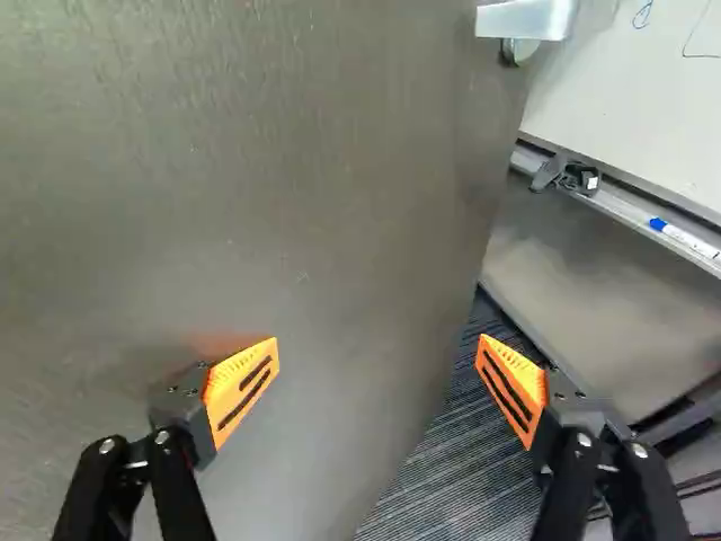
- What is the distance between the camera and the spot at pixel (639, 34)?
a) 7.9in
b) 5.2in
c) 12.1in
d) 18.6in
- d
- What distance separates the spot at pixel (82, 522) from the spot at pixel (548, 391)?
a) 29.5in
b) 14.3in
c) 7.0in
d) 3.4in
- c
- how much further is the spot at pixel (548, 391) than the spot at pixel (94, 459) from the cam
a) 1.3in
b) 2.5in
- a
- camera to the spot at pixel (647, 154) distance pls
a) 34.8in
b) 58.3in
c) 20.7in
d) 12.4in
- c
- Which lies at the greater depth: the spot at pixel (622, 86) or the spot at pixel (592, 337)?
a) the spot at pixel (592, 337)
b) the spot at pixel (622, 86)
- a
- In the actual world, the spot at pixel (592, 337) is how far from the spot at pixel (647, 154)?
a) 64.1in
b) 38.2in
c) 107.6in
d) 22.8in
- d
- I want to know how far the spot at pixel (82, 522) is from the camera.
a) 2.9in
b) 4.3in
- a
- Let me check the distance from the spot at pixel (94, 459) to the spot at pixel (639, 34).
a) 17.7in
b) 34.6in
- b
